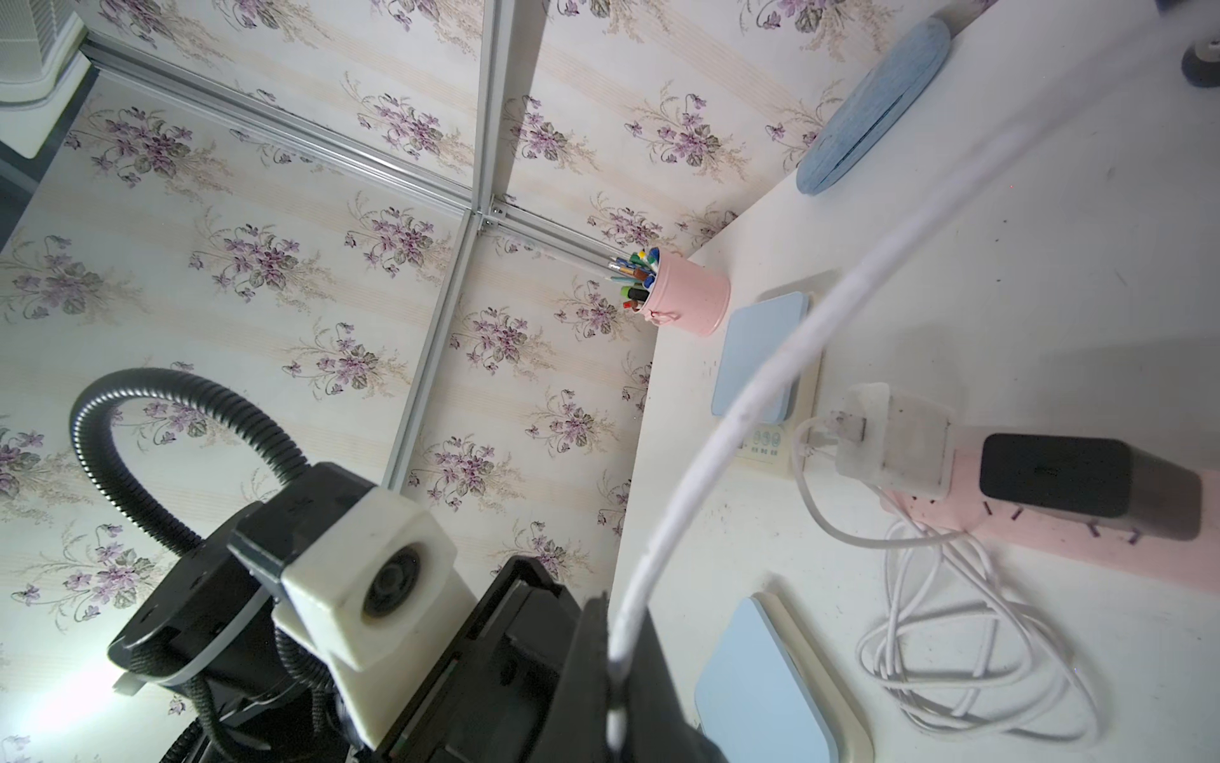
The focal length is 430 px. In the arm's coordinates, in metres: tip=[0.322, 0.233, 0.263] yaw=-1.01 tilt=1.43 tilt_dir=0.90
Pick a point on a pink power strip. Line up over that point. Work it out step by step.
Pink power strip: at (1095, 542)
Going straight down, the gripper lands at: (1212, 706)
Error right in the image ≈ 0.008 m (as if seen from straight overhead; perspective puts the point's pixel left of the landing spot)
Error up in the image ≈ 0.055 m
Image right, in the arm's axes = (cos(yaw), sin(yaw)) = (cos(-1.01), sin(-1.01)) = (0.532, -0.847)
Image up, in the arm's axes = (-sin(yaw), cos(yaw)) = (0.847, 0.532)
Move = error right * image right + error up * image up = 0.008 * (0.532, -0.847) + 0.055 * (0.847, 0.532) = (0.051, 0.022) m
Target = tip + move = (0.322, 0.233) + (0.051, 0.022) = (0.373, 0.255) m
Distance to move = sqrt(0.051^2 + 0.022^2) = 0.056 m
Lined up already (within 0.02 m)? 0.056 >= 0.02, so no
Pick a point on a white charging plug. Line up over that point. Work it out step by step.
White charging plug: at (891, 427)
Going straight down, the gripper lands at: (1212, 706)
Error right in the image ≈ -0.023 m
Error up in the image ≈ 0.120 m
Image right, in the arm's axes = (cos(yaw), sin(yaw)) = (cos(-1.01), sin(-1.01)) = (0.532, -0.847)
Image up, in the arm's axes = (-sin(yaw), cos(yaw)) = (0.847, 0.532)
Move = error right * image right + error up * image up = -0.023 * (0.532, -0.847) + 0.120 * (0.847, 0.532) = (0.089, 0.083) m
Target = tip + move = (0.322, 0.233) + (0.089, 0.083) = (0.411, 0.316) m
Distance to move = sqrt(0.089^2 + 0.083^2) = 0.122 m
Lined up already (within 0.02 m)? 0.122 >= 0.02, so no
